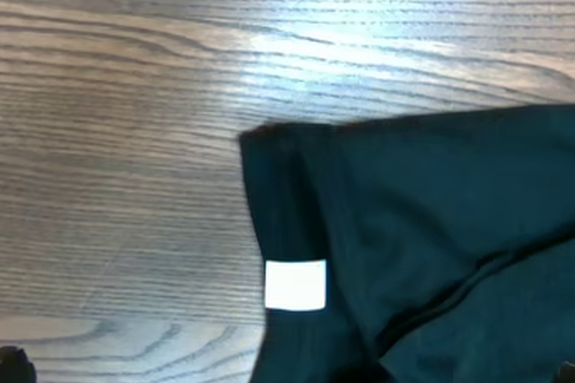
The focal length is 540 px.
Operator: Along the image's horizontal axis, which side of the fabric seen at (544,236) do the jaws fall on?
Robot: left
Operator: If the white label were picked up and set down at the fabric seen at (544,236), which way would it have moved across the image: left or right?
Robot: right
